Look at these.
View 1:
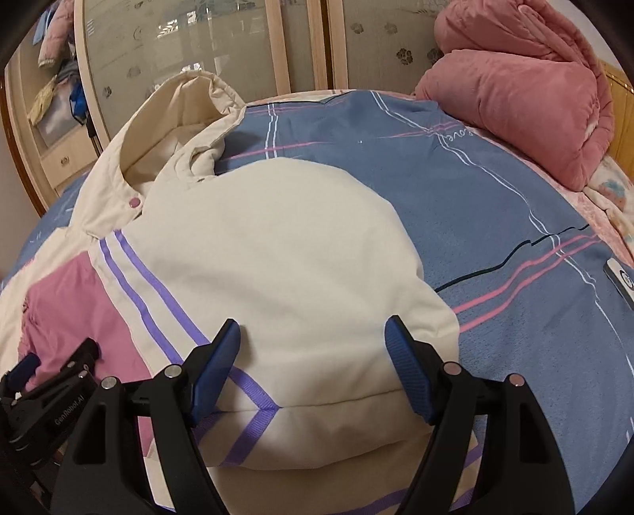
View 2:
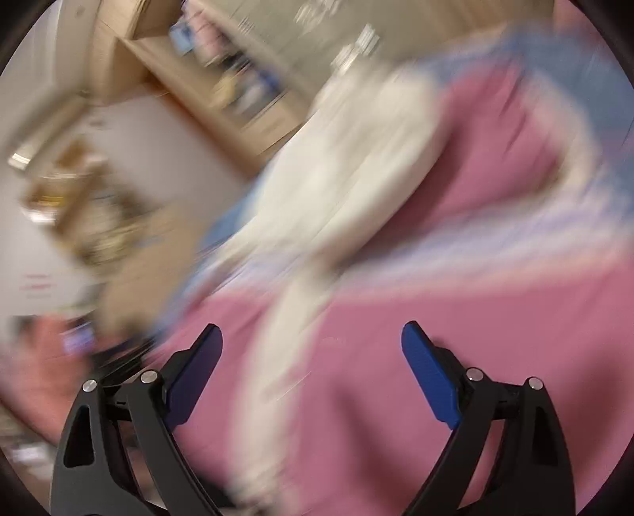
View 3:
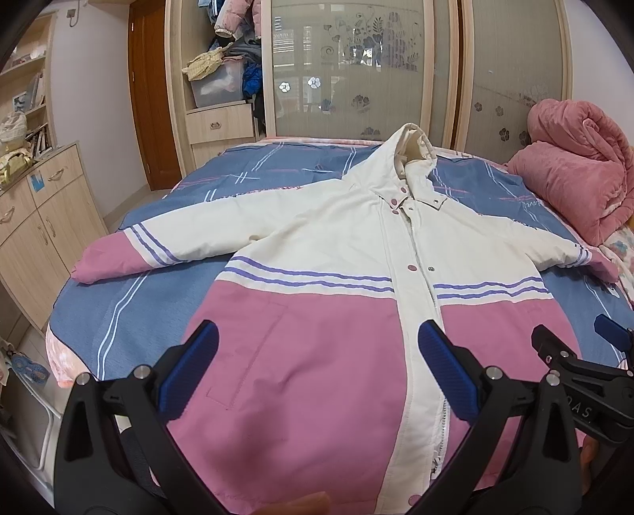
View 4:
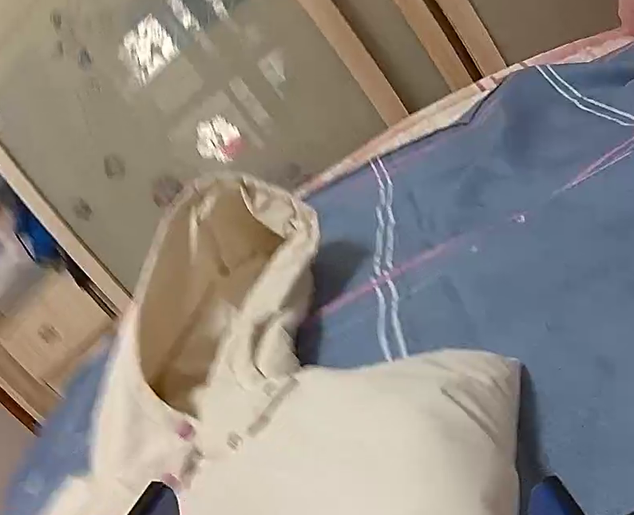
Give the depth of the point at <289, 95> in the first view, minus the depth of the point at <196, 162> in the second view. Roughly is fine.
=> -139 cm
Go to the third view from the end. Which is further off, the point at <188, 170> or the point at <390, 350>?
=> the point at <188, 170>
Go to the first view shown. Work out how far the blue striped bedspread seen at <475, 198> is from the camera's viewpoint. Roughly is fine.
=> 24 cm
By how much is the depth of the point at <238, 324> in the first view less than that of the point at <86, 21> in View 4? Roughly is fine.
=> 80 cm
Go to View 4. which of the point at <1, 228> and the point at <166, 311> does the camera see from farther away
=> the point at <1, 228>
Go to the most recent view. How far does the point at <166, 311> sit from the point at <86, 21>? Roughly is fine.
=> 81 cm
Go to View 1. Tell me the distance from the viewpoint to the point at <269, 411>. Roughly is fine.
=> 9 cm
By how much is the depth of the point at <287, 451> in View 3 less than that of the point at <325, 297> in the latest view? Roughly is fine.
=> 38 cm
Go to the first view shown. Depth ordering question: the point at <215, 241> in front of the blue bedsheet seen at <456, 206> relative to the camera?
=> yes
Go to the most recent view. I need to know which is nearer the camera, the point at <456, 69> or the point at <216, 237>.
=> the point at <216, 237>
